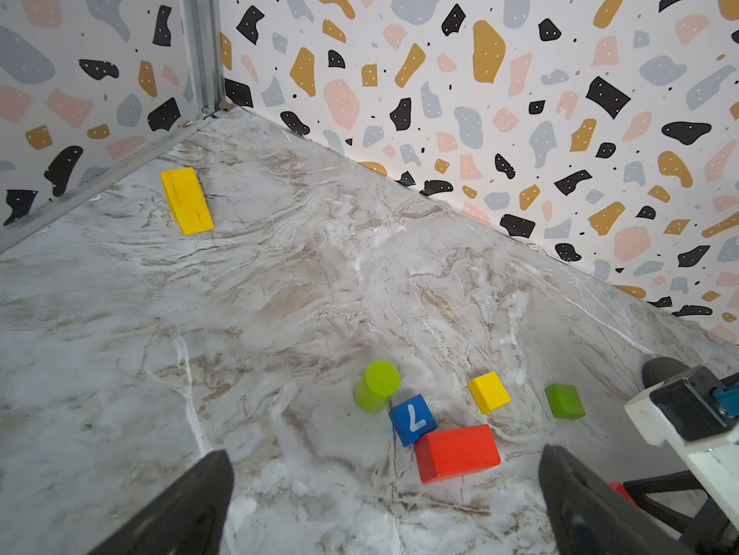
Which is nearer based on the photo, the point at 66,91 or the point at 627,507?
the point at 627,507

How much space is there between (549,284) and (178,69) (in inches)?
23.58

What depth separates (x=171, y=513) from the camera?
7.1 centimetres

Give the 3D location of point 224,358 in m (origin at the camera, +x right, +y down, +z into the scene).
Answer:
(-0.119, 0.063, 0.264)

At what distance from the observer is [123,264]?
293mm

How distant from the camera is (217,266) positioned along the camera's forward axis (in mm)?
317

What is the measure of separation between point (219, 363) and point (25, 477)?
0.377ft

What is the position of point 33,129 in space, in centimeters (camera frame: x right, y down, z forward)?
(-32.5, -13.4, 33.3)

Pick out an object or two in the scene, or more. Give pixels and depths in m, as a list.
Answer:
- dark blue cube [412, 417]: 0.258 m
- red brick [456, 451]: 0.235 m
- lime cylinder [378, 391]: 0.241 m

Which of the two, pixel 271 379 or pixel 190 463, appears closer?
pixel 190 463

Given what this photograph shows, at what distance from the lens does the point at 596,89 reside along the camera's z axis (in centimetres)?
38.1

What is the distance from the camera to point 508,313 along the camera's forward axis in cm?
38.7

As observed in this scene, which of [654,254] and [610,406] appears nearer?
[610,406]

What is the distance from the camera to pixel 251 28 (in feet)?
1.496

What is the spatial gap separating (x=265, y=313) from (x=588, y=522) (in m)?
0.276

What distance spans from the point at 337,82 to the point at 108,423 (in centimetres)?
45.1

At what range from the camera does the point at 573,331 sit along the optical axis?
0.400 m

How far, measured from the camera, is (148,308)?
27.4 centimetres
